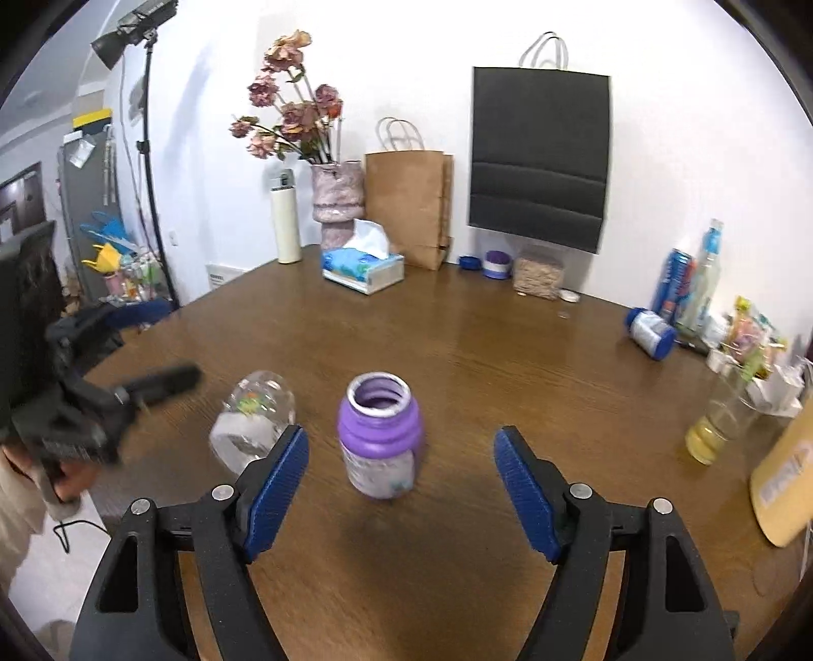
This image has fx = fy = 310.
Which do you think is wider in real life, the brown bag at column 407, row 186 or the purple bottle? brown bag
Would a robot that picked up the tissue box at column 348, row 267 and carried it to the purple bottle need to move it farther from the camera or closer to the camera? closer
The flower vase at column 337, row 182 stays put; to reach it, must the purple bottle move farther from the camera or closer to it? farther
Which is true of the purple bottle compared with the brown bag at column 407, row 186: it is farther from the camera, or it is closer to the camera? closer
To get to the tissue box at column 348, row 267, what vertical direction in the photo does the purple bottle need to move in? up
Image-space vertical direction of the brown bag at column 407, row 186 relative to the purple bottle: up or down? up
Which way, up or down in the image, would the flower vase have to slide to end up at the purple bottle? down
